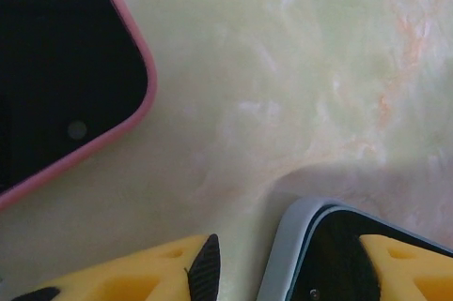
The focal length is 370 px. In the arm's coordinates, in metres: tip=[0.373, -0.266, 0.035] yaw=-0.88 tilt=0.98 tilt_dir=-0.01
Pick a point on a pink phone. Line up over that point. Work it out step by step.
Pink phone: at (47, 58)
Going straight down, the gripper lands at: (239, 222)
Gap right in the image: about -0.056 m
Gap up in the image: about 0.034 m
Image right, in the arm's axes = (cos(yaw), sin(yaw)) = (cos(-0.88), sin(-0.88)) = (0.637, -0.771)
Image up, in the arm's axes = (-sin(yaw), cos(yaw)) = (0.771, 0.637)
Move = gap right * image right + gap up * image up = -0.056 * (0.637, -0.771) + 0.034 * (0.771, 0.637) = (-0.009, 0.065) m
Target = tip + move = (0.373, -0.266) + (-0.009, 0.065) = (0.364, -0.201) m
Distance to move = sqrt((-0.009)^2 + 0.065^2) = 0.066 m
Lined up before the move (within 0.02 m)? 0.066 >= 0.02, so no
